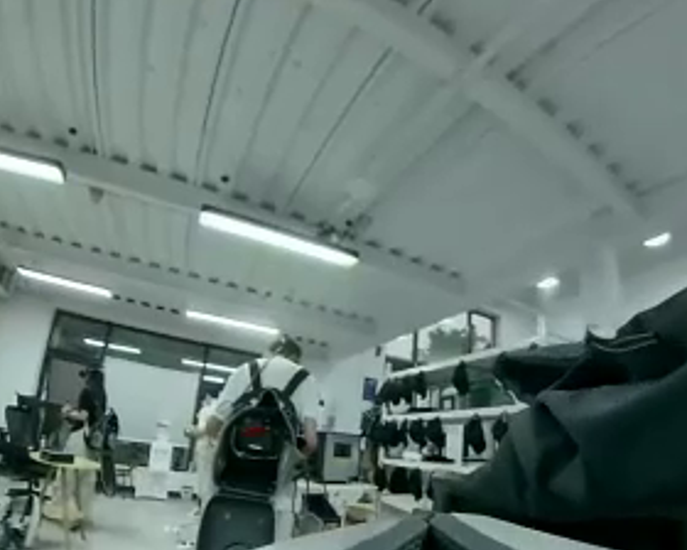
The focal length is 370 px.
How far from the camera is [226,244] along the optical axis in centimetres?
389.9

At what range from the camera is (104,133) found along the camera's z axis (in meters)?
2.56

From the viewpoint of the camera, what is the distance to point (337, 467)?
3.21 meters

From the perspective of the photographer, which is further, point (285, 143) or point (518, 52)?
point (285, 143)

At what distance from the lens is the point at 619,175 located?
2.06 metres

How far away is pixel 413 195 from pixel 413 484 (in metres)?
2.42

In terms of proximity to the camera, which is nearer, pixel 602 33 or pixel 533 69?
pixel 602 33

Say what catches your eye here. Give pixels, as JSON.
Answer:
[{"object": "jacket", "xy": [678, 396]}]

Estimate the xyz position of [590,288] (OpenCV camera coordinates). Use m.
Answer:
(1.846, 0.061, 2.404)

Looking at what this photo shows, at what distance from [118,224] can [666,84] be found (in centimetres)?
459.8

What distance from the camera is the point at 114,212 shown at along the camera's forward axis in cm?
352.8

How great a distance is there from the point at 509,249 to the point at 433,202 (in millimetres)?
984

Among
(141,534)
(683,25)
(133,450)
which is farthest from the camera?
(133,450)

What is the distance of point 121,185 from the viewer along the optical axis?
280.3 centimetres

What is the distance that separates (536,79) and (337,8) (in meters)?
1.04

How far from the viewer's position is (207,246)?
400.6 centimetres

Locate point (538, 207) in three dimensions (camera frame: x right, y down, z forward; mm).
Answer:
(1471, -560, 2595)

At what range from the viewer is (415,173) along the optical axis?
2.54 metres
